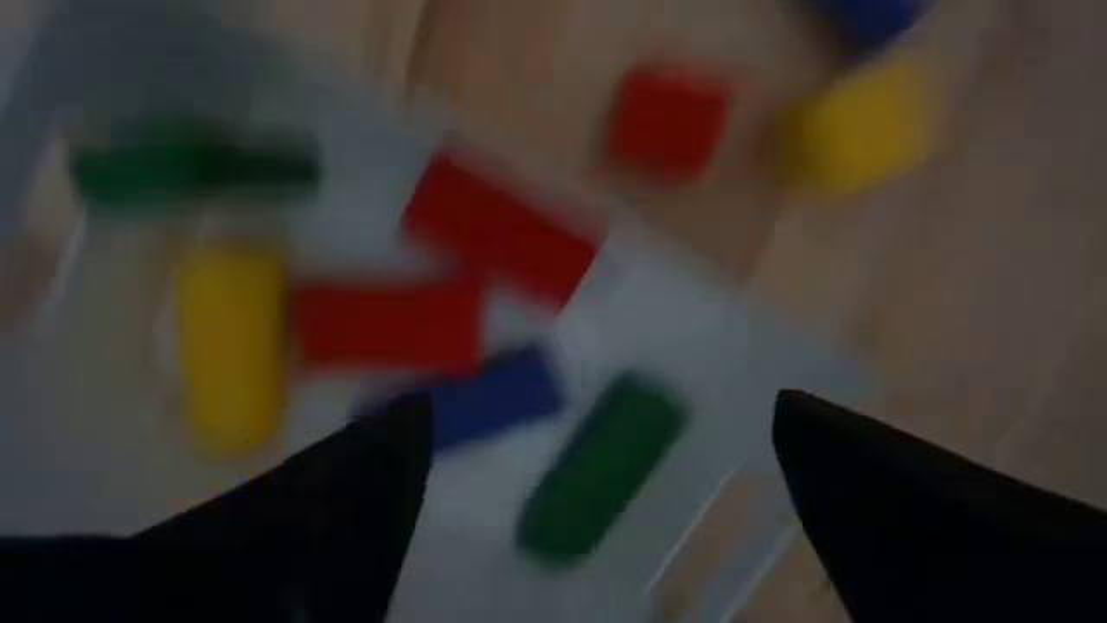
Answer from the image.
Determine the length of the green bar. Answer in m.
0.083 m.
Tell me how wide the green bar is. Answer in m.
0.033 m.
